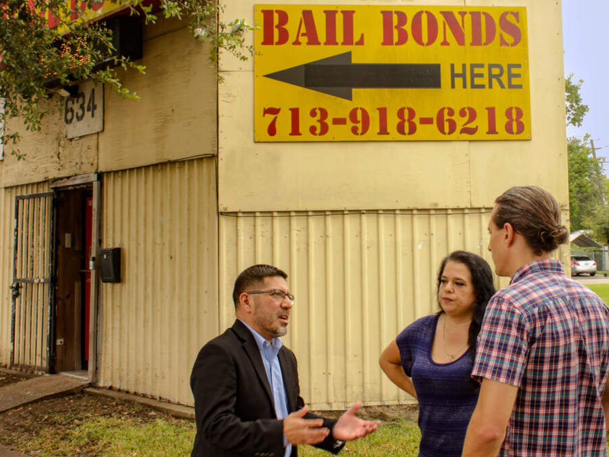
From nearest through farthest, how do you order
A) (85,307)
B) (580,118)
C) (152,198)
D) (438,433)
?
1. (438,433)
2. (152,198)
3. (85,307)
4. (580,118)

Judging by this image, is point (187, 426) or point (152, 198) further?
point (152, 198)

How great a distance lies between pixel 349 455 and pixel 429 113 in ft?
11.3

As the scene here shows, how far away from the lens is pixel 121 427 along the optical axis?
5733 millimetres

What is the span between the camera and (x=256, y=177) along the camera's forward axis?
5.85 metres

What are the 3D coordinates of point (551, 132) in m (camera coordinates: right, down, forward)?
(2.61, -1.01, 5.95)

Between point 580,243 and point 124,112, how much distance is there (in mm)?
52738

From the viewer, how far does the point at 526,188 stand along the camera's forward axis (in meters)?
2.08

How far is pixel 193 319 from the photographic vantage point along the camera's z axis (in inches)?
248

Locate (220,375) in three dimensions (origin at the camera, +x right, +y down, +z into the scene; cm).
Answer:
(-35, 61, 234)

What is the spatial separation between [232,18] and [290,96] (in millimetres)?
1046

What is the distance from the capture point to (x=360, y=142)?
19.3 feet

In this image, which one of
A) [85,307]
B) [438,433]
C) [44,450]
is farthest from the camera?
[85,307]

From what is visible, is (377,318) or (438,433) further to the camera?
(377,318)

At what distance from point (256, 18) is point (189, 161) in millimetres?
1752

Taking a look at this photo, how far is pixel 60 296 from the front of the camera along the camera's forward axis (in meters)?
7.92

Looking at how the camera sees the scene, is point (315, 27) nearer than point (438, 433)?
No

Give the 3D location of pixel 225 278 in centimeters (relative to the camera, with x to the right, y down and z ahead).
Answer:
(-82, 52, 583)

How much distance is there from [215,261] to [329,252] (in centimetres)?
122

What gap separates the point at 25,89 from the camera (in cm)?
604

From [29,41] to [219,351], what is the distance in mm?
5073

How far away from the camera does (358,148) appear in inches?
232

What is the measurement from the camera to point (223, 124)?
585cm
